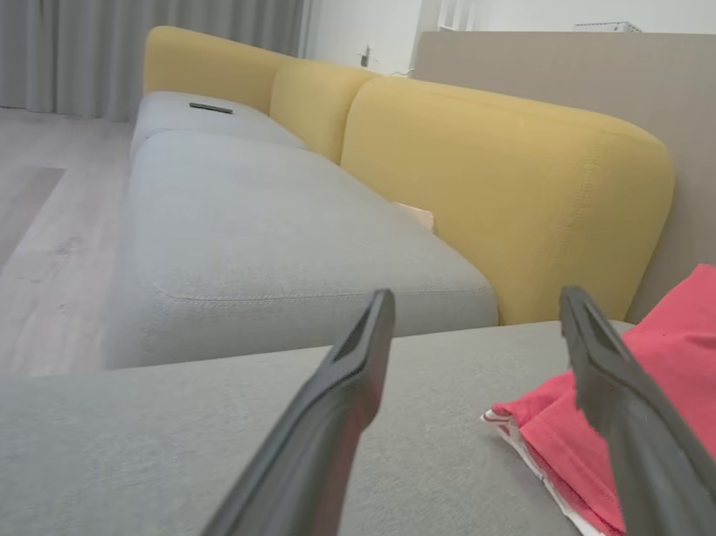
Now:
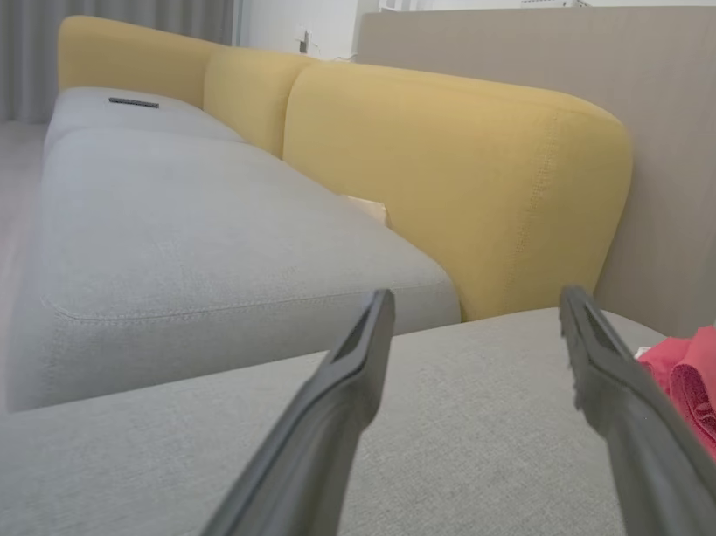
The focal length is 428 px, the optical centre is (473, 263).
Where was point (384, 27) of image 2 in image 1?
[441, 45]
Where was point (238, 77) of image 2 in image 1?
[303, 87]
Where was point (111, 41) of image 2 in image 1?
[192, 50]
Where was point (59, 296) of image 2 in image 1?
[157, 277]
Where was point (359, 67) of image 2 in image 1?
[416, 83]
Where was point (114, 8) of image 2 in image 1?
[195, 17]
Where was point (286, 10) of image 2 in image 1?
[350, 25]
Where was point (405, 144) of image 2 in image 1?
[455, 157]
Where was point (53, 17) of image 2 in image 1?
[141, 25]
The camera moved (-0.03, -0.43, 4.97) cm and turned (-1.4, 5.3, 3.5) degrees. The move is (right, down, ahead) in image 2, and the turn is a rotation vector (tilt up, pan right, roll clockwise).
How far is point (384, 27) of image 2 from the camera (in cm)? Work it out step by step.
Same point in image 1: (441, 45)
Lens distortion: small
With the camera's turn undone = (441, 45) rotated by (1.4, -5.3, -3.5) degrees = (386, 32)
Shift in y = 32 − 27 = 5 px, too small to triangulate
Depth ≈ 155.8 cm
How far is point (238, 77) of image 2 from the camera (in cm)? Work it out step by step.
Same point in image 1: (303, 87)
Lens distortion: small
With the camera's turn undone = (303, 87) rotated by (1.4, -5.3, -3.5) degrees = (242, 79)
Shift in x = 242 − 238 = 4 px, too small to triangulate
Depth ≈ 178.1 cm
